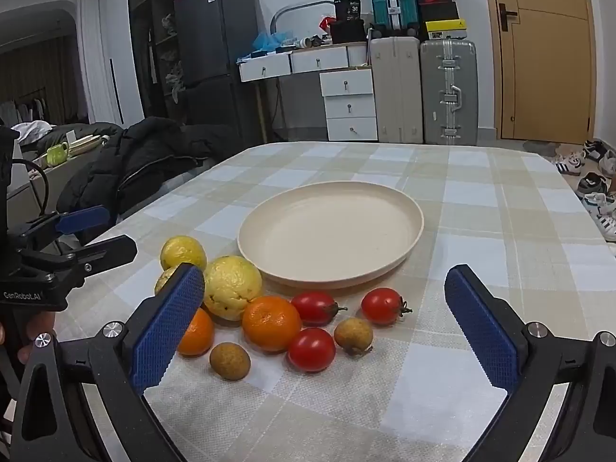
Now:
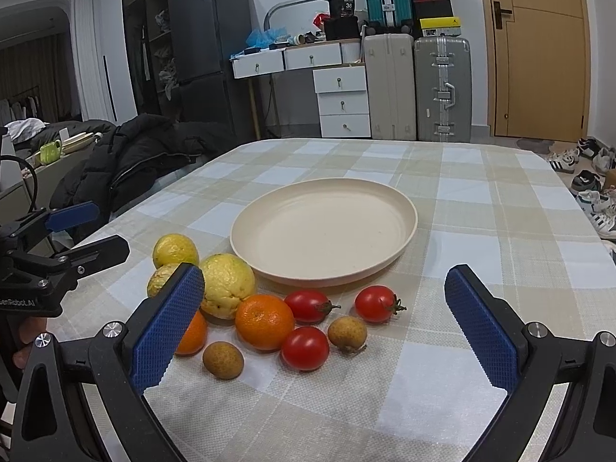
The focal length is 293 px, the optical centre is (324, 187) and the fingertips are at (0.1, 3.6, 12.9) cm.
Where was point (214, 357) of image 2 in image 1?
[221, 357]
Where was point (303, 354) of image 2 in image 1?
[309, 355]
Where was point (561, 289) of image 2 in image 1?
[566, 292]
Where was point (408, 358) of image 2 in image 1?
[413, 360]
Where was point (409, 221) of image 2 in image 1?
[416, 224]
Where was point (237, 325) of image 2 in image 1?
[244, 326]
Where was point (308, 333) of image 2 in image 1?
[314, 334]
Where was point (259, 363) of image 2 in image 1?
[265, 364]
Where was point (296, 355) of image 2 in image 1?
[302, 356]
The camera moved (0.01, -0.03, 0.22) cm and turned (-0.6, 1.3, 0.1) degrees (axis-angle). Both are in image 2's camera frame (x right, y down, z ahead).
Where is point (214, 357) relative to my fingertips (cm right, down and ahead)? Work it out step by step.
Match in image 1: (221, 357)
Lens distortion: too large to triangulate
Depth ≈ 15.6 cm
Right of the camera ≈ -7.1 cm
Down from the camera ≈ 11.0 cm
Offset = (right, down, depth) - fingertips = (-7.1, 11.0, 15.6) - (0.1, 3.6, 12.9) = (-7.2, 7.4, 2.7) cm
Between the fingers? no
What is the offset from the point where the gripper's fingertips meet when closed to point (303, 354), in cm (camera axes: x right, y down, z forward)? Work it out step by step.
Match in image 1: (309, 355)
Lens distortion: too large to triangulate
Depth ≈ 15.4 cm
Right of the camera ≈ -1.3 cm
Down from the camera ≈ 10.0 cm
Offset = (right, down, depth) - fingertips = (-1.3, 10.0, 15.4) - (0.1, 3.6, 12.9) = (-1.4, 6.4, 2.5) cm
Between the fingers? no
